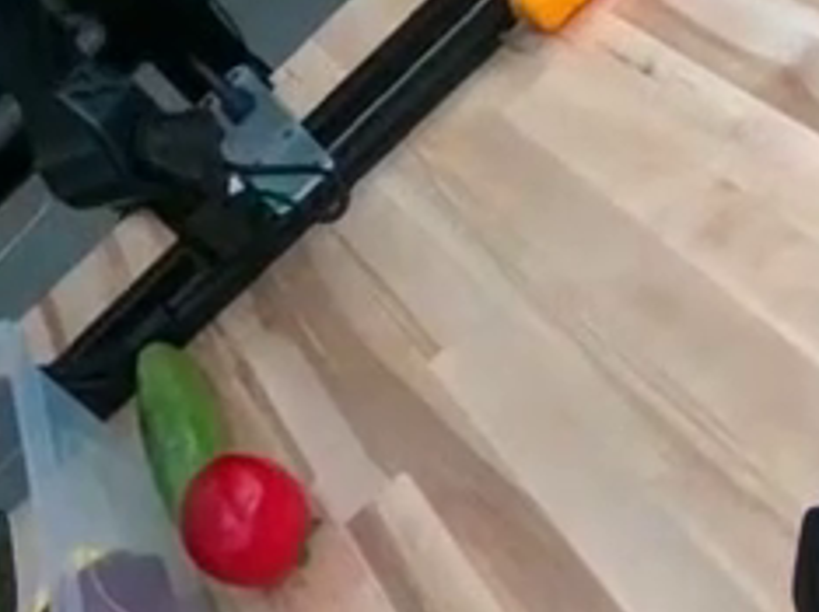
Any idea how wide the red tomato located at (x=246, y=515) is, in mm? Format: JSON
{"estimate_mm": 66}
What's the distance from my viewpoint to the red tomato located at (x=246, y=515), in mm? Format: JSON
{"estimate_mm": 586}
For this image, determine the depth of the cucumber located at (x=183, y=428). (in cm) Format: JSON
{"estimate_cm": 67.9}
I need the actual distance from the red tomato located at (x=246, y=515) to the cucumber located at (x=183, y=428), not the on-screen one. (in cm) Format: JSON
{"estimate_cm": 11.0}
